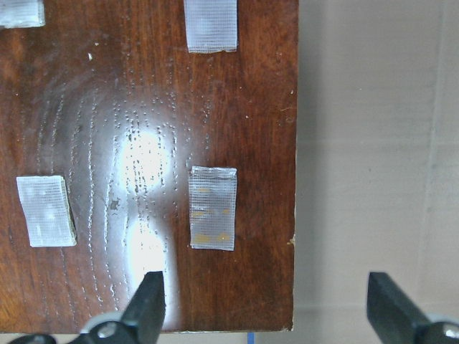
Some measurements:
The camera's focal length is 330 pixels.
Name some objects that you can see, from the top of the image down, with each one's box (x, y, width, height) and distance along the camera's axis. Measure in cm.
- white mesh tape piece: [184, 0, 53, 53]; 20.4 cm
- white mesh tape piece: [189, 166, 48, 85]; 22.9 cm
- white mesh tape piece: [16, 176, 60, 71]; 23.0 cm

